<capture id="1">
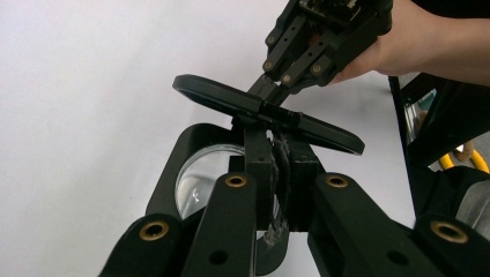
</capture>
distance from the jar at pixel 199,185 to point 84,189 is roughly 12 cm
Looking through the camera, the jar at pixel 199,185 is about 13 cm away.
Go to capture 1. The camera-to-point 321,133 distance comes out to 10 cm.
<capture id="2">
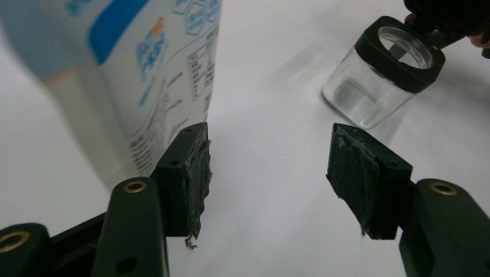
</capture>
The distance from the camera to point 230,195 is 20 cm.
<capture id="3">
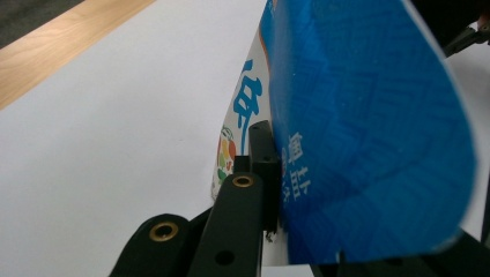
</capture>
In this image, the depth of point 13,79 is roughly 29 cm.
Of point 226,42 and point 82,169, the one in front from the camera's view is point 82,169.
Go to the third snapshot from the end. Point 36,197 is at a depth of 18 cm.
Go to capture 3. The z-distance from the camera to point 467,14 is 24 cm.
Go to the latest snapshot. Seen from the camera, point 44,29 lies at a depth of 32 cm.
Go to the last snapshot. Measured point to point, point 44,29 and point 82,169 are 22 cm apart.
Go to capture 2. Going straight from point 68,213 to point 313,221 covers 18 cm.
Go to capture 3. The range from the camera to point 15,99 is 28 cm.
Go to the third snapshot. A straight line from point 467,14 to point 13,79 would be 48 cm long.
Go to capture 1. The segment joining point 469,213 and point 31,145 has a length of 49 cm.
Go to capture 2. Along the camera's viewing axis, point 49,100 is 20 cm out.
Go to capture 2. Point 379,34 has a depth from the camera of 24 cm.
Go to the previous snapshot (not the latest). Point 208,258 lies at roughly 17 cm from the camera.
